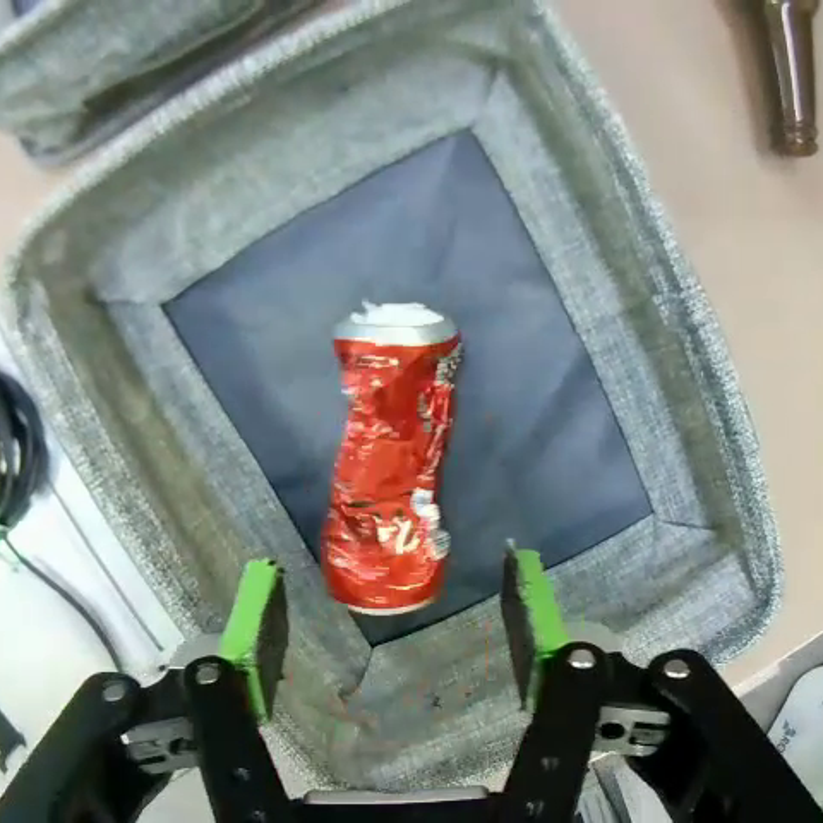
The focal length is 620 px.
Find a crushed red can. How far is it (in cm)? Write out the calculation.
Pixel: (390, 489)
Edge pixels: (380, 616), (399, 303)
Span in the image = √((399 − 380)² + (616 − 303)²) = 314 px
Real span ≈ 12.3 cm
Depth = focal length × real span ÷ span in the image = 620 × 12.3 ÷ 314 = 24.3 cm
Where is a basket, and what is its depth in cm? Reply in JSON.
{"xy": [648, 362], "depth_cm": 25.6}
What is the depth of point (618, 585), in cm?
27.8
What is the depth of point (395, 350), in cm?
21.8
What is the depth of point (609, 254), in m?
0.242
